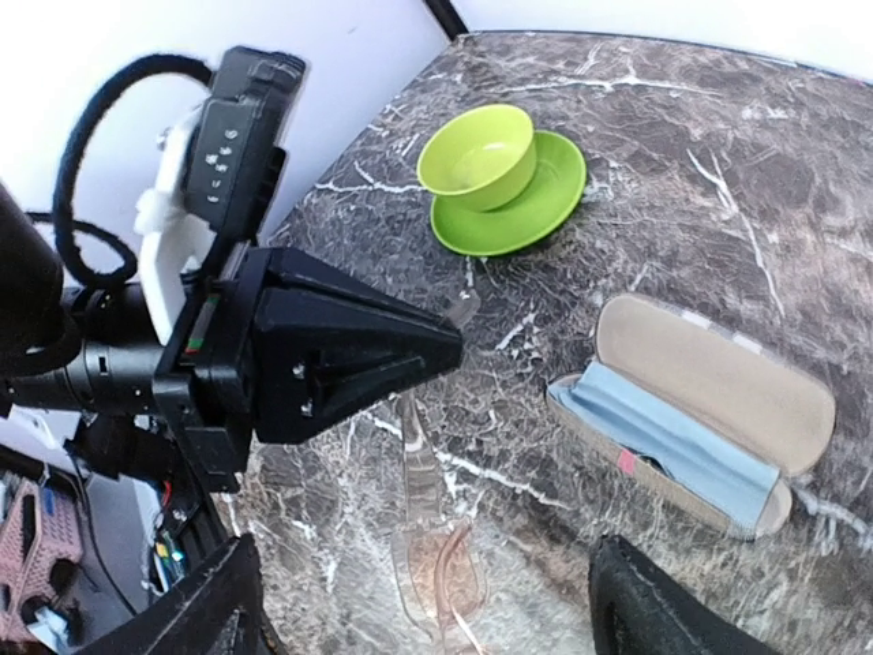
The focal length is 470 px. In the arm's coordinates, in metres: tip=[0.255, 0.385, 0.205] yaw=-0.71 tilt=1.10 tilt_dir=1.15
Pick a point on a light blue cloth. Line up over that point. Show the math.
Light blue cloth: pixel (701, 460)
Where the gripper would land: (591, 576)
Error right in the image: about 0.075 m
Error up in the image: about 0.052 m
Image right, in the arm's axes = (cos(yaw), sin(yaw)) = (cos(-0.71), sin(-0.71)) = (0.758, -0.652)
Image up, in the arm's axes = (-sin(yaw), cos(yaw)) = (0.652, 0.758)
Move = error right * image right + error up * image up = 0.075 * (0.758, -0.652) + 0.052 * (0.652, 0.758) = (0.091, -0.009) m
New position = tip + move = (0.255, 0.385) + (0.091, -0.009) = (0.346, 0.376) m
Length of the move = sqrt(0.091^2 + (-0.009)^2) = 0.091 m
Lined up before the move (within 0.02 m)? 0.091 >= 0.02, so no
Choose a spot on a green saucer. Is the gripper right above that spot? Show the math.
Green saucer: pixel (501, 231)
Where the gripper would land: (591, 576)
Error right in the image: about -0.030 m
Error up in the image: about 0.279 m
Image right, in the arm's axes = (cos(yaw), sin(yaw)) = (cos(-0.71), sin(-0.71)) = (0.758, -0.652)
Image up, in the arm's axes = (-sin(yaw), cos(yaw)) = (0.652, 0.758)
Move = error right * image right + error up * image up = -0.030 * (0.758, -0.652) + 0.279 * (0.652, 0.758) = (0.159, 0.231) m
New position = tip + move = (0.255, 0.385) + (0.159, 0.231) = (0.414, 0.616) m
Length of the move = sqrt(0.159^2 + 0.231^2) = 0.280 m
Lined up (within 0.02 m)? 0.280 >= 0.02, so no
